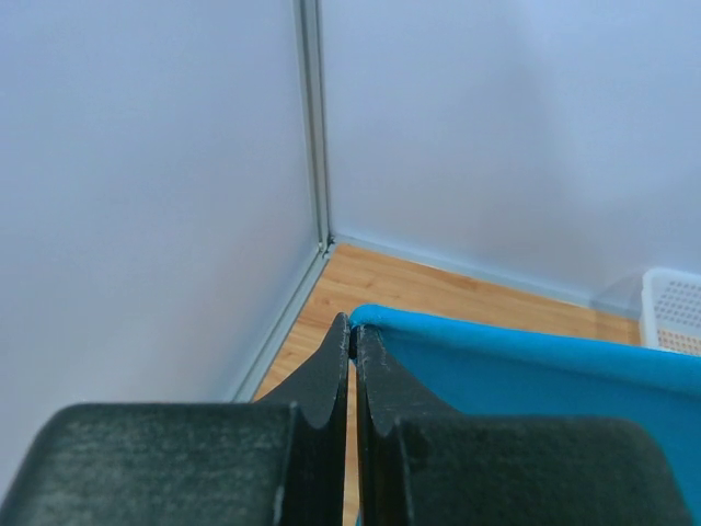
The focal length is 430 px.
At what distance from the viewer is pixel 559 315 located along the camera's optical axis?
76.9 centimetres

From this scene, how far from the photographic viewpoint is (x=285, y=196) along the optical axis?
28.29 inches

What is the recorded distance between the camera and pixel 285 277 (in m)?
0.812

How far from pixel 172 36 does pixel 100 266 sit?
22.6 cm

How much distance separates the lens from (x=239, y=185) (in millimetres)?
579

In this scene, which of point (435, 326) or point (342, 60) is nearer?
point (435, 326)

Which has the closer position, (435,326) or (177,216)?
(435,326)

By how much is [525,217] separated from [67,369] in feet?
2.209

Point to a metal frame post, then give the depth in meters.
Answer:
(315, 132), 0.731 meters

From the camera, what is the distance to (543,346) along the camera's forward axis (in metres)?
0.134

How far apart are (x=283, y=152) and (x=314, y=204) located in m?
0.188

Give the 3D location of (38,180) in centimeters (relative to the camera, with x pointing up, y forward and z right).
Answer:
(6.4, 31.6, -23.9)

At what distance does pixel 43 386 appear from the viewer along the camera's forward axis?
368 millimetres

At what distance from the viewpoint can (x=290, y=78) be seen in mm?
629

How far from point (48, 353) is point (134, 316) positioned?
0.095 meters

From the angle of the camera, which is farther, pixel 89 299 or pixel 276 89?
pixel 276 89

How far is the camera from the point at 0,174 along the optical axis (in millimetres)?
291

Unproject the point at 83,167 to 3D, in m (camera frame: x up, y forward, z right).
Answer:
(0.082, 0.349, -0.226)
